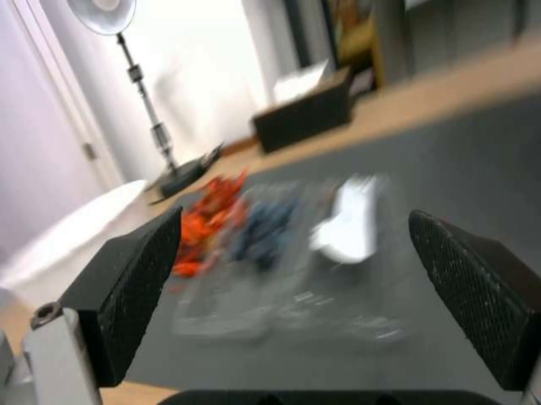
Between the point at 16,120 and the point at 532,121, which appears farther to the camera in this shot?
the point at 16,120

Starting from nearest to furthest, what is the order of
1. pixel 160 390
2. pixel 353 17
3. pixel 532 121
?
pixel 160 390, pixel 532 121, pixel 353 17

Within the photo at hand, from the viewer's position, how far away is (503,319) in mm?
71

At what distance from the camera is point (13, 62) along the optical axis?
778 mm

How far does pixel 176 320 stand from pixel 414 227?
0.260 meters

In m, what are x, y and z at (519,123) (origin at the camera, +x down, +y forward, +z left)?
(-0.089, 0.394, -0.364)

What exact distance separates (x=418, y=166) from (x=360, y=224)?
0.459 feet

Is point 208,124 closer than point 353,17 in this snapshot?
Yes

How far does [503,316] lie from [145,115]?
1.092m

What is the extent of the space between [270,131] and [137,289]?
0.585 meters

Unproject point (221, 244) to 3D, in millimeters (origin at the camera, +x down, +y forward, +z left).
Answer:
(44, 391, 70)

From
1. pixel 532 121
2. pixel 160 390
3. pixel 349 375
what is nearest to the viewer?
pixel 349 375

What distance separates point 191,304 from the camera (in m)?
0.310

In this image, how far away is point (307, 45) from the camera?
0.855 m

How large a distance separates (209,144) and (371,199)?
67.3cm

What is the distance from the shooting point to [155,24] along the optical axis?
841 mm

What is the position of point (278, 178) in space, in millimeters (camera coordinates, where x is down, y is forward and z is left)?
(-38, 520, -15)

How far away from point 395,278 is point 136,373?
0.252 meters

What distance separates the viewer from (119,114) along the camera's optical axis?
1.037 metres

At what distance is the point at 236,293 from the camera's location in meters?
0.302

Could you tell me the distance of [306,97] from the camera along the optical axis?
60.0 cm

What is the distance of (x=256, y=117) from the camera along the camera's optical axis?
0.649m

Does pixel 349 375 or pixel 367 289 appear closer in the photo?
pixel 349 375
